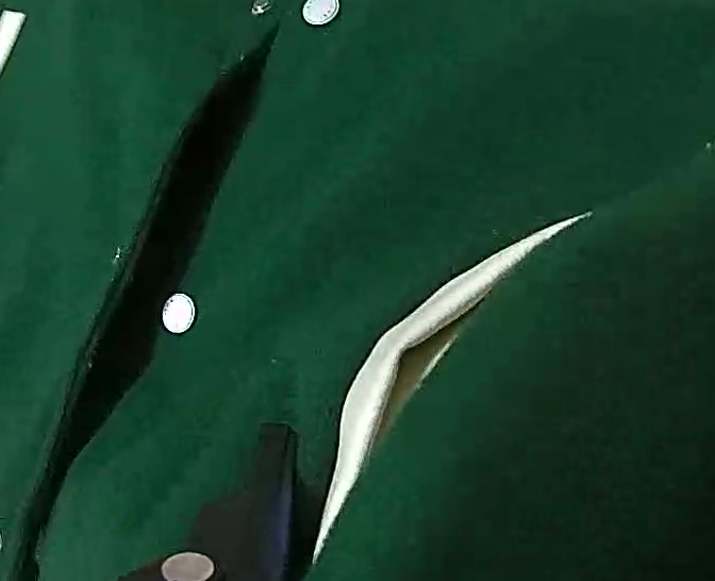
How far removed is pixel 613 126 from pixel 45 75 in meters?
0.272

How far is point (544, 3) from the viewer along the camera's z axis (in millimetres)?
198

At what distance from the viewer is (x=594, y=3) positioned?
19.1cm

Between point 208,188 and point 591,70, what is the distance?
0.145m

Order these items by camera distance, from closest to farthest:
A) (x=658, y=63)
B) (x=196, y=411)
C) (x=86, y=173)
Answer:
(x=658, y=63) → (x=196, y=411) → (x=86, y=173)

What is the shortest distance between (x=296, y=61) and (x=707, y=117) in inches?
5.87

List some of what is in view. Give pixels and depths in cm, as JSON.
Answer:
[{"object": "green varsity jacket", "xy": [428, 103], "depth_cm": 20.6}]

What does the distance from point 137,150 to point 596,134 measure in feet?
0.579

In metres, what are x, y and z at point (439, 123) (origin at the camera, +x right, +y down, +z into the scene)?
(0.027, -0.053, 0.203)

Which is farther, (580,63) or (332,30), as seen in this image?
(332,30)

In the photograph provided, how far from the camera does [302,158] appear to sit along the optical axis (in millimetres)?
224

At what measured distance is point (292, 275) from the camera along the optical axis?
0.701 ft

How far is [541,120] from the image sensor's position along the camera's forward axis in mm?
191

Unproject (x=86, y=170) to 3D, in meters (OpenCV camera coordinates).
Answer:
(-0.118, -0.052, 0.263)

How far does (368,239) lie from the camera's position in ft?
0.672

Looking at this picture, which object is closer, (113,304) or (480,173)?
(480,173)

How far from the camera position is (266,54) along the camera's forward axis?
246 millimetres

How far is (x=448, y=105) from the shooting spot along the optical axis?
20.3cm
